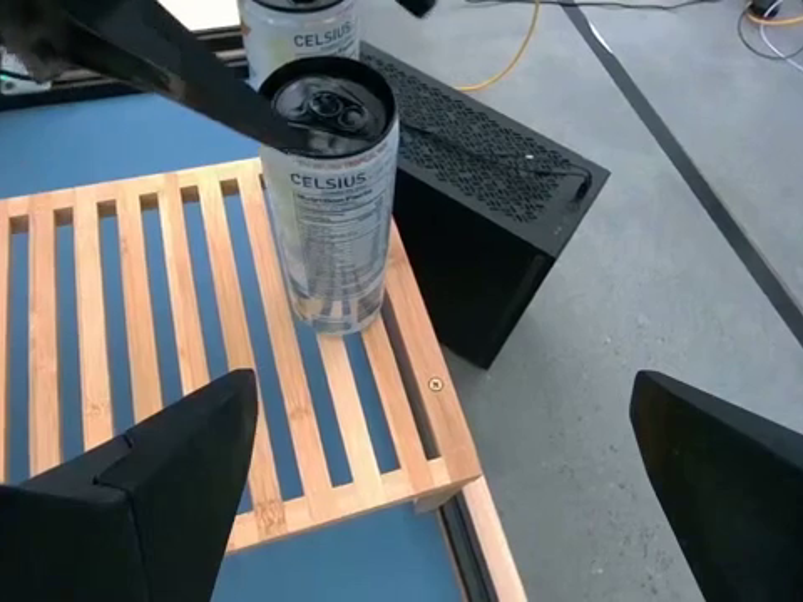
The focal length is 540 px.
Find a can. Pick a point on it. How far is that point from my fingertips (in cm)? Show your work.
Where the fingertips would meet: pixel (453, 395), depth ~ 10.9 cm
Can: pixel (330, 183), depth ~ 20.2 cm
Forward = object depth - fingertip depth = 20.2 - 10.9 = 9.3 cm
Right of the fingertips ~ -3.7 cm
Down from the fingertips ~ -6.4 cm
Total distance = sqrt(forward**2 + right**2 + down**2) = sqrt(9.3**2 + (-3.7)**2 + (-6.4)**2) = 11.9 cm
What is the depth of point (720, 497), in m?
0.080
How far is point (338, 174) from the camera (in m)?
0.199
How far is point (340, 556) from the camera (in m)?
0.421
